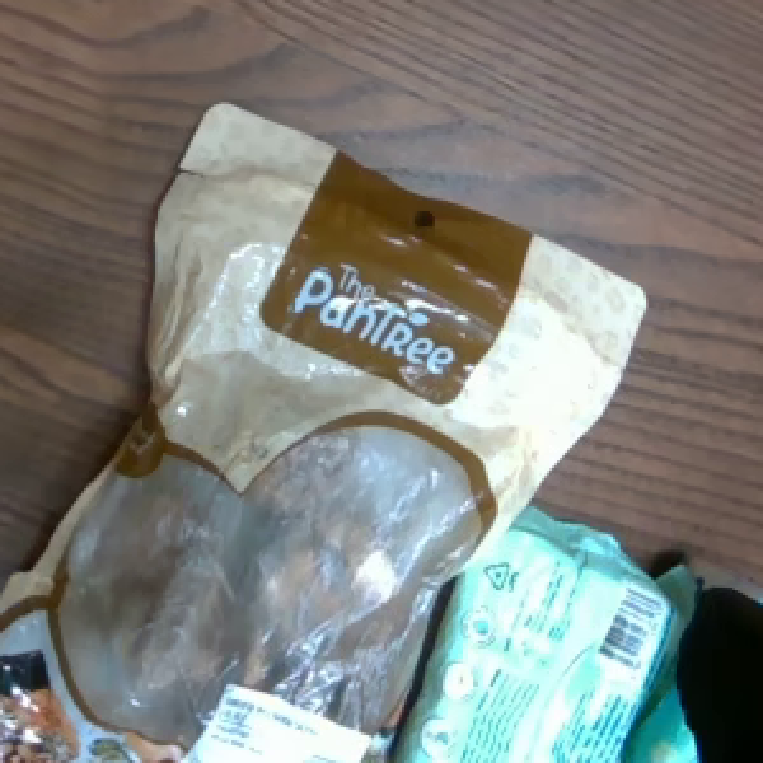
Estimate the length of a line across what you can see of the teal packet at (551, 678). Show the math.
True size ≈ 7.1 cm
Edges: (436, 639), (638, 708)
Size in pixels = √((638 - 436)² + (708 - 639)²) = 213 px
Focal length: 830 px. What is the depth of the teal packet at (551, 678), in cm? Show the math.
Depth = focal length · true size / size in pixels = 830 · 7.1 / 213 = 27.7 cm
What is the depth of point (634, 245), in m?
0.287
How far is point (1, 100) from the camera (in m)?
0.267
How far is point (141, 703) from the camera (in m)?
0.245
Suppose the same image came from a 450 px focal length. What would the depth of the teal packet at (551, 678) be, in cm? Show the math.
Depth = focal length · true size / size in pixels = 450 · 7.1 / 213 = 15.0 cm
